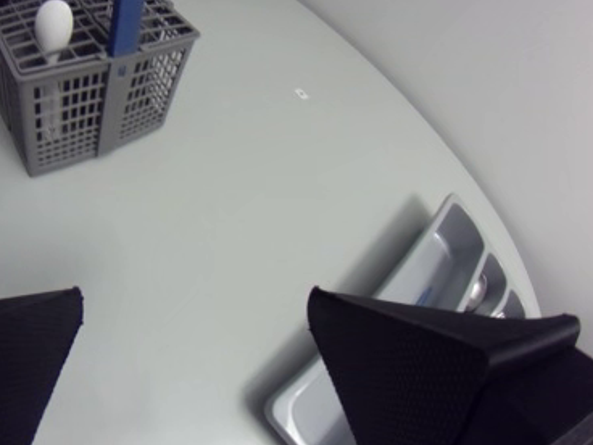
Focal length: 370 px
<question>depth of the spot at x=358, y=145</question>
<answer>49.3 cm</answer>
<question>depth of the spot at x=395, y=134</question>
<answer>56.6 cm</answer>
<question>depth of the spot at x=308, y=195</question>
<answer>39.6 cm</answer>
<question>depth of the spot at x=361, y=34</question>
<answer>66.2 cm</answer>
